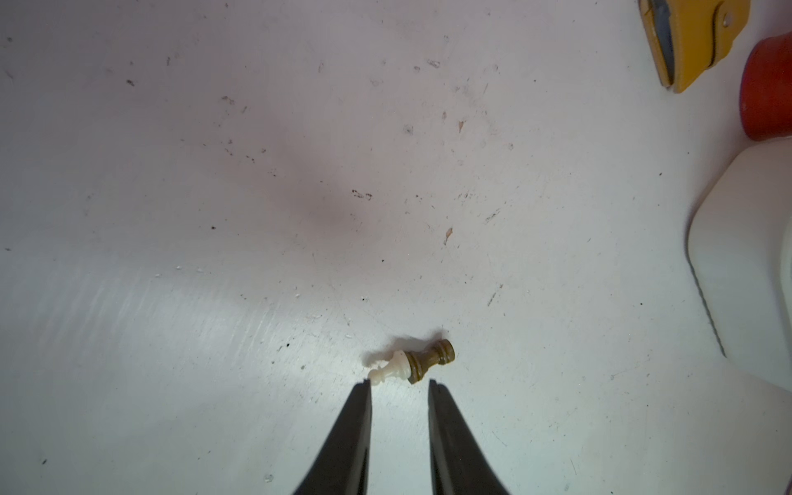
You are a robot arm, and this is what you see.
The arm brings its fingertips to the yellow wallet by translating the gripper 8.8 inches right, 5.1 inches up and 7.5 inches forward.
